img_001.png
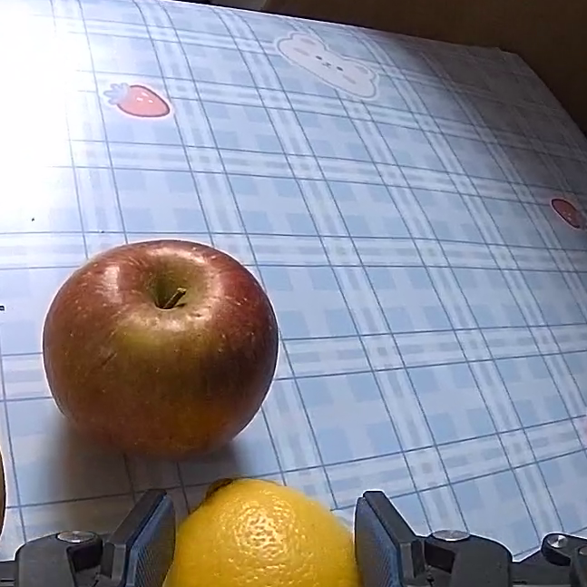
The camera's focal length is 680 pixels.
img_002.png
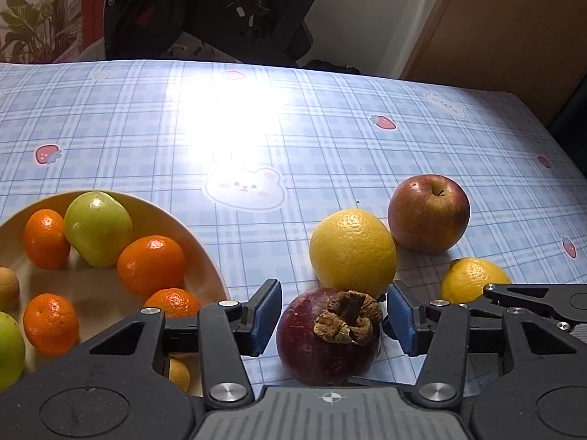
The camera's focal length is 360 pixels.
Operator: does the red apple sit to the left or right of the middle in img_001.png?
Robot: Left.
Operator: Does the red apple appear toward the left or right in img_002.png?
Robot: Right.
